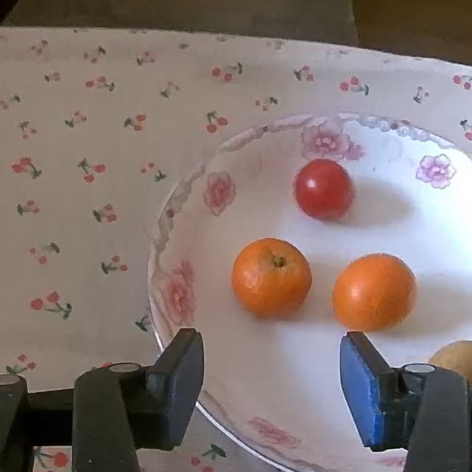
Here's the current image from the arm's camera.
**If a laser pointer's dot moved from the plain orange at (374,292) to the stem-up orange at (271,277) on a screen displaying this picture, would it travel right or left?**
left

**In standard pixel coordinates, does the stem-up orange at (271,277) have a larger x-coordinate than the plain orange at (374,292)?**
no

